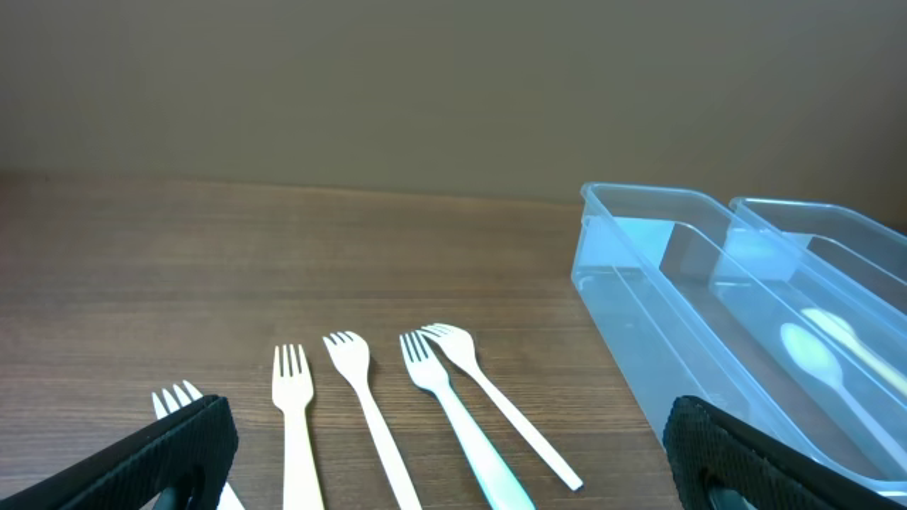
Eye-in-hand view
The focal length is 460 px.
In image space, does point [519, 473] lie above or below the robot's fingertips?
below
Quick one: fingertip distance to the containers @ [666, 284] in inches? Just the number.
9.6
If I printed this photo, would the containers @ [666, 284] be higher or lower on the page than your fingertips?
higher
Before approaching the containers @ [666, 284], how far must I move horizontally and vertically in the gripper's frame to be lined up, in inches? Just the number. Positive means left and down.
-5.4, 2.9
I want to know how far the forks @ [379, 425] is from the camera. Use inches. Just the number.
11.5
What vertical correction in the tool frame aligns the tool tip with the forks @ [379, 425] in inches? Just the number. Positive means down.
6.0
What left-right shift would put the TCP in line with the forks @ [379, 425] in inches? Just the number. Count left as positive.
1.9
